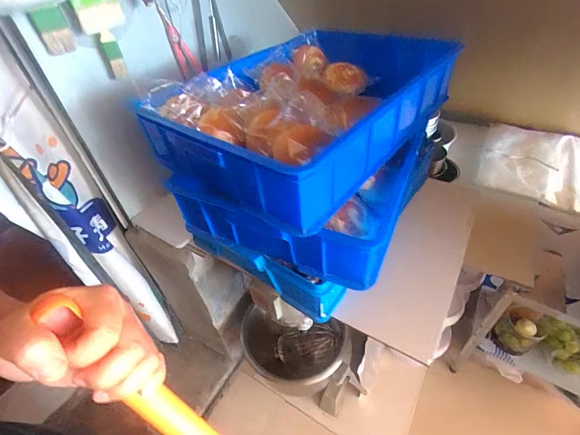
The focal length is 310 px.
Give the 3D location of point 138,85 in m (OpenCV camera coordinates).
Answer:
(-0.287, -0.249, 0.576)

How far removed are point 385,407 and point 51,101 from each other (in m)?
1.37

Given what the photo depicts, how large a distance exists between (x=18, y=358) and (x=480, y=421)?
56.57 inches

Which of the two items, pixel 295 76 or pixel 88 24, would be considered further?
pixel 295 76

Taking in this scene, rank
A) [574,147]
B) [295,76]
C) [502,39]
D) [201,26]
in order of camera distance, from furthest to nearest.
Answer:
[574,147]
[502,39]
[201,26]
[295,76]

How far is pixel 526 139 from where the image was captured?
130.5cm

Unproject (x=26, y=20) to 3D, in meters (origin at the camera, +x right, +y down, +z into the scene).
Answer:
(-0.484, -0.362, 0.560)

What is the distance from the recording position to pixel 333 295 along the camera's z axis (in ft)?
1.96

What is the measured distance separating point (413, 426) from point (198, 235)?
42.00 inches

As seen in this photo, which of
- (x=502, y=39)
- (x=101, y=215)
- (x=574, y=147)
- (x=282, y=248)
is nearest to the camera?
(x=282, y=248)

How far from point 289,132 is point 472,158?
104.6cm

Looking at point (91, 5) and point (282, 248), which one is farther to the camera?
point (91, 5)

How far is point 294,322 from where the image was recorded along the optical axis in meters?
0.80

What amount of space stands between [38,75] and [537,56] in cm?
157.9

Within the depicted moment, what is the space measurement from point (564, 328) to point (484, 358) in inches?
11.11

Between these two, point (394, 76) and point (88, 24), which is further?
point (394, 76)

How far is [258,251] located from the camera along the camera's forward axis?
57.4 centimetres

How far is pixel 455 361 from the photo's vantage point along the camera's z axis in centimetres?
119.5

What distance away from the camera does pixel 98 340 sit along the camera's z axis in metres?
0.22

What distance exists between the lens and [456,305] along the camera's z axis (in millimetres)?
1040

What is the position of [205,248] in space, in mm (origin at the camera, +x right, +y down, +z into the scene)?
(-200, 74, 724)

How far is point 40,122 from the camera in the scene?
740 mm

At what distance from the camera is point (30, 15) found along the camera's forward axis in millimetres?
553
